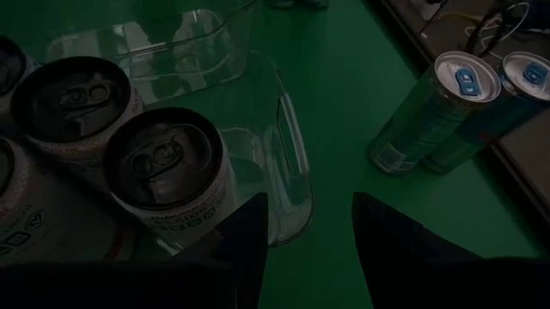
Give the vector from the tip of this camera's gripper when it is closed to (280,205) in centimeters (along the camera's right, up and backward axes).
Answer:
(-0.6, -3.3, -17.8)

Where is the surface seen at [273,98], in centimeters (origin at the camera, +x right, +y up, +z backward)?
(-0.4, 7.4, -35.7)

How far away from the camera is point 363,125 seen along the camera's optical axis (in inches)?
13.76

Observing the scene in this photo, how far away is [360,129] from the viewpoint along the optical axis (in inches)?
13.62

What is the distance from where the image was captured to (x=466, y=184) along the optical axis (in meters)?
0.323

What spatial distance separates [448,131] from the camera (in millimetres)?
241

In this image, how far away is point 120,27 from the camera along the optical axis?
39.0 cm

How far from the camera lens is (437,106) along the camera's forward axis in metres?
0.222

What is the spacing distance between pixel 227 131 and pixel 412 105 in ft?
0.640

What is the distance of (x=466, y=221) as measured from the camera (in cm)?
30.1

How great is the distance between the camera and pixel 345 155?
1.071 ft

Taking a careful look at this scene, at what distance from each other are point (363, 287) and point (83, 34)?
465mm

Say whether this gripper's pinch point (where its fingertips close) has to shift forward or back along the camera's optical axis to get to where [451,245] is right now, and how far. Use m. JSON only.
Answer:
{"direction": "back", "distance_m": 0.047}

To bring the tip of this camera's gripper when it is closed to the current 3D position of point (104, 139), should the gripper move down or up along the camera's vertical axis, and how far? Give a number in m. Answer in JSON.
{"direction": "up", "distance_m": 0.027}

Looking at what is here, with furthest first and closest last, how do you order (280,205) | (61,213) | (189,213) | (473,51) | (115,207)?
(473,51)
(280,205)
(115,207)
(61,213)
(189,213)

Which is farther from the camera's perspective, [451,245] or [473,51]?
[473,51]

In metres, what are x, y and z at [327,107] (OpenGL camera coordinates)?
(0.066, 0.062, -0.357)

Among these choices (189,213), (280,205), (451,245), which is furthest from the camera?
(280,205)

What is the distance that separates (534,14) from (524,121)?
2513 millimetres

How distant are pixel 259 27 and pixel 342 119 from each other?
7.72 inches

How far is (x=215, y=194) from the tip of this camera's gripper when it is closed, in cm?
4.7

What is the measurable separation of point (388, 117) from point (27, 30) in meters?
0.495

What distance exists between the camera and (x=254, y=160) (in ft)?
1.018

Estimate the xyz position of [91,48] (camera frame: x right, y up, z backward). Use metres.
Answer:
(-0.246, 0.143, -0.367)

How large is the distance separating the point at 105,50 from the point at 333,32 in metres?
0.327

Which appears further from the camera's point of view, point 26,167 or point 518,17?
point 518,17
